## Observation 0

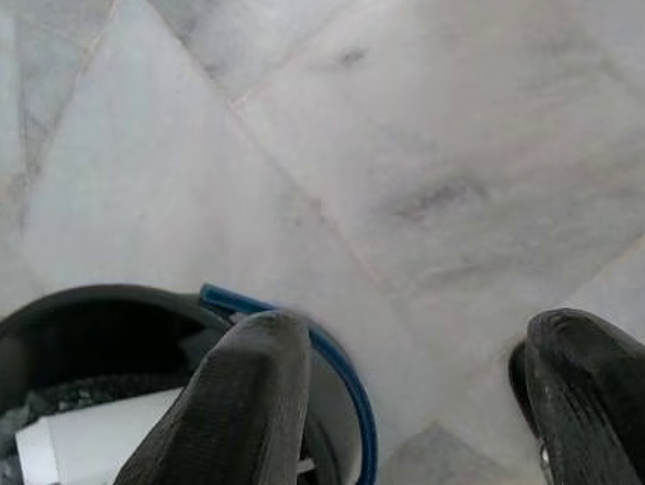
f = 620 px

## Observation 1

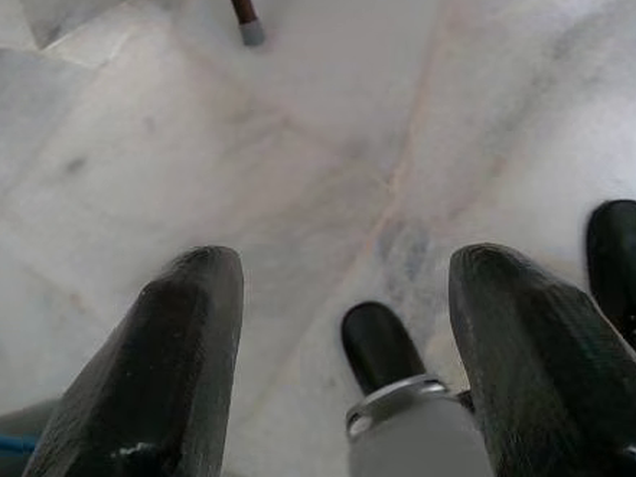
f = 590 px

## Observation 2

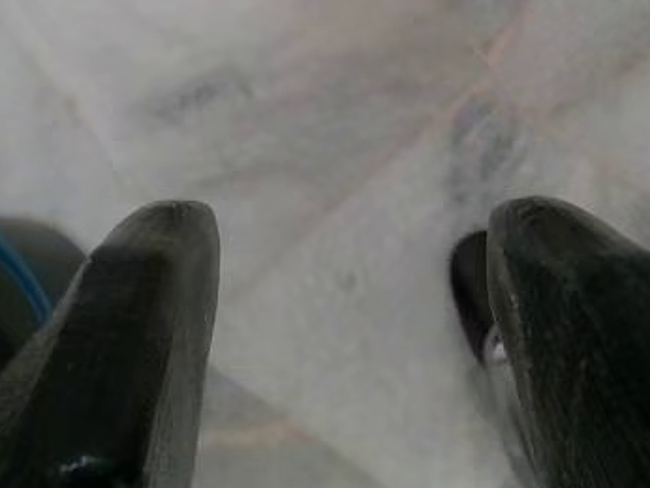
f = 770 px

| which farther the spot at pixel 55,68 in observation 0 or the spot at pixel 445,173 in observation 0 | the spot at pixel 55,68 in observation 0 |
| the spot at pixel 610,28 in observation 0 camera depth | 586 mm |
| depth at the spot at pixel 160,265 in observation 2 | 77 mm |
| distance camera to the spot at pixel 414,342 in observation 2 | 649 mm |
